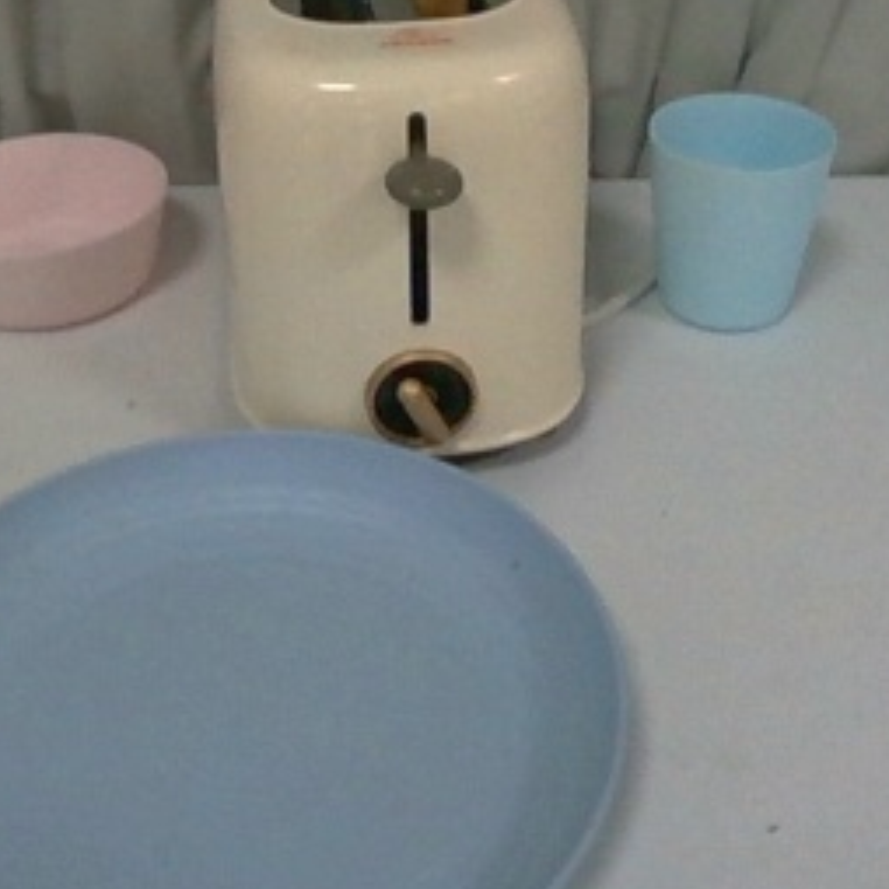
Which item is narrower across in real life, the cream toaster at (404, 152) or the light blue cup at (722, 138)? The light blue cup.
Going by the photo, to move the blue plate at (288, 687) to where the light blue cup at (722, 138) is, would you go right or left? Right.
Someone wants to drag the cream toaster at (404, 152) to the light blue cup at (722, 138). Do they drag it right or left in the picture? Right.
